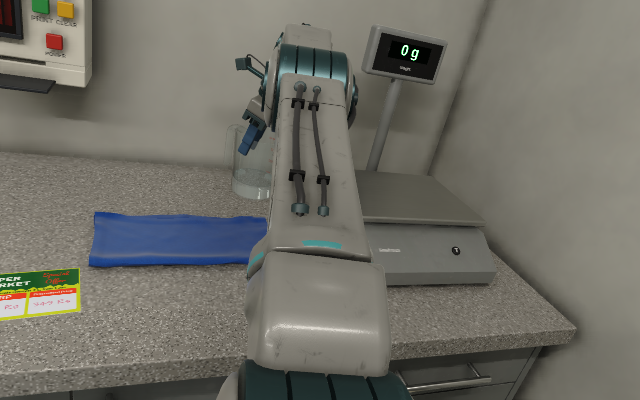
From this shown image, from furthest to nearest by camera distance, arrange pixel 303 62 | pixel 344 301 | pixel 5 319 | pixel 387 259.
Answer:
pixel 387 259
pixel 5 319
pixel 303 62
pixel 344 301

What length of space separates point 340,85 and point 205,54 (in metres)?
0.636

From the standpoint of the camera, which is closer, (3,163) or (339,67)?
(339,67)

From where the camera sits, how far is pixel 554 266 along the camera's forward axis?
0.907 m

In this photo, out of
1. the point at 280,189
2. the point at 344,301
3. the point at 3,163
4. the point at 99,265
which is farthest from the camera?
the point at 3,163

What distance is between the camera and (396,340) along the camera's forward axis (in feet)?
2.254

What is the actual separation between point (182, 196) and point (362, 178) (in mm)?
396

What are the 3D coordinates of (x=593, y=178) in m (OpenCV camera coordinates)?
(0.522, -0.041, 0.838)

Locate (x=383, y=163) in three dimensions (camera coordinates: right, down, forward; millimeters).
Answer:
(183, -105, 1269)

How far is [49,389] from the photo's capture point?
52.3 centimetres

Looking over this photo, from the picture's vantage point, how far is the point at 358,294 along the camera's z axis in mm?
263

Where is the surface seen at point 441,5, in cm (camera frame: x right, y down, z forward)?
(30.3, -48.6, 109.6)

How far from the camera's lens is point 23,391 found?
1.683 ft

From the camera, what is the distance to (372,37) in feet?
3.004

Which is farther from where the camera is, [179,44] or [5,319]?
[179,44]

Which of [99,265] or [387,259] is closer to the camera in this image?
[99,265]

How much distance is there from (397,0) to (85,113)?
0.765 metres

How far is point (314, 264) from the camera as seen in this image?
0.268 meters

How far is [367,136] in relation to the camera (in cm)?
121.0

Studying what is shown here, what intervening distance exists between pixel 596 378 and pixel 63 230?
99.1 cm

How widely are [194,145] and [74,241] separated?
41.1cm

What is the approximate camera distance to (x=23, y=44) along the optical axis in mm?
787

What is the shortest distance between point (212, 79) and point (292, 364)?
2.918ft
